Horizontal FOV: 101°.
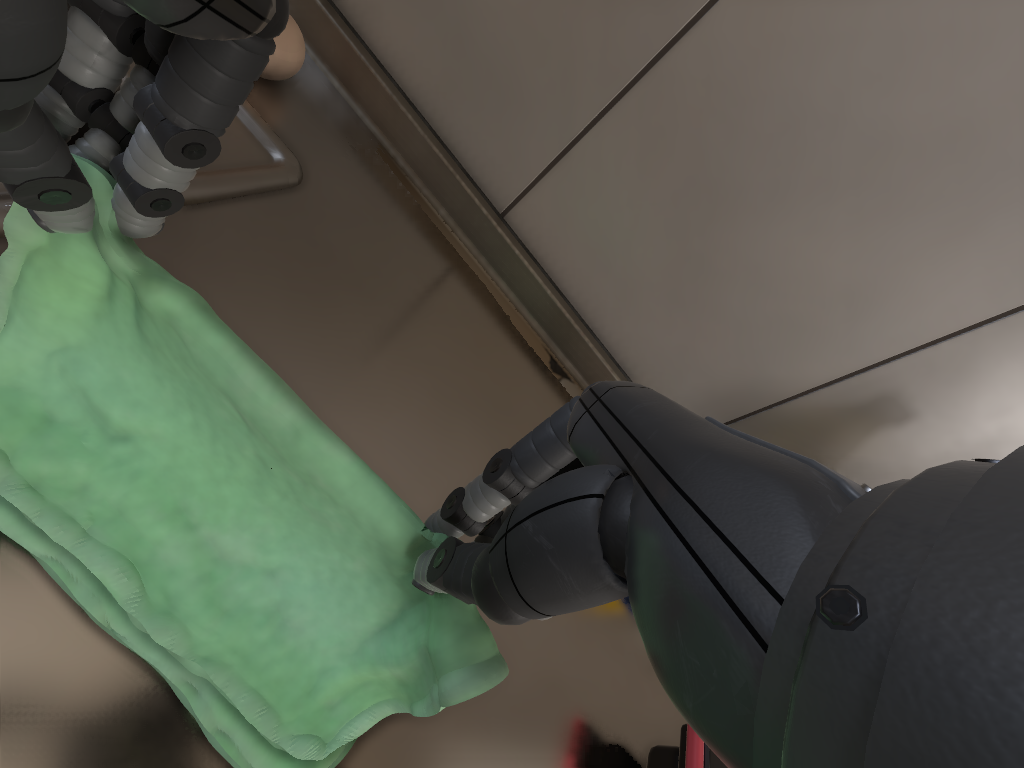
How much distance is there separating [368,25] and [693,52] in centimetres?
26.9

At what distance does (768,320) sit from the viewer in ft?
1.197

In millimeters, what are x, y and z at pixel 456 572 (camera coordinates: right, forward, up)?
(-14, 110, -49)

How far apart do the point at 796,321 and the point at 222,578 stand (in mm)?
421

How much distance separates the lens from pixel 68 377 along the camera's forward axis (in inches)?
5.80

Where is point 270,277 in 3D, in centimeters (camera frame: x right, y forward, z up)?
(-13.9, 24.4, 6.1)

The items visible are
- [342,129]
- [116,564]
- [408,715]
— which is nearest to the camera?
[116,564]

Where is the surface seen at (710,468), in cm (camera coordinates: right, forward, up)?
(3.0, 6.4, -1.3)

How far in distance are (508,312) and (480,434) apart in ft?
0.482

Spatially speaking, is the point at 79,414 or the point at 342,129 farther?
the point at 342,129

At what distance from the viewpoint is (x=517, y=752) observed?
219mm

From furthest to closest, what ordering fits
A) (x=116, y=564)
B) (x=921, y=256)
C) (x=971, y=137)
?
(x=921, y=256) > (x=971, y=137) > (x=116, y=564)

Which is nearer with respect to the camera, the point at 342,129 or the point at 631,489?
the point at 631,489

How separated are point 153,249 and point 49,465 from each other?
11.5 centimetres

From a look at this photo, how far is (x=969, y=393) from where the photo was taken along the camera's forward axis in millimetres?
338

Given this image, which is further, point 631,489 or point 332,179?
point 332,179

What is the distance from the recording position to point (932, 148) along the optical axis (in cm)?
27.7

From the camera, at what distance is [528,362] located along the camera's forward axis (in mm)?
391

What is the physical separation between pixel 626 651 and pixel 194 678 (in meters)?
0.270

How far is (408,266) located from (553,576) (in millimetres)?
299

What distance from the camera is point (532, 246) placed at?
40.7 cm

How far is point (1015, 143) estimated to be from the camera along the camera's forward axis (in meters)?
0.263

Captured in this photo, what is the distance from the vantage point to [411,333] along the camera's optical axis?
0.992ft
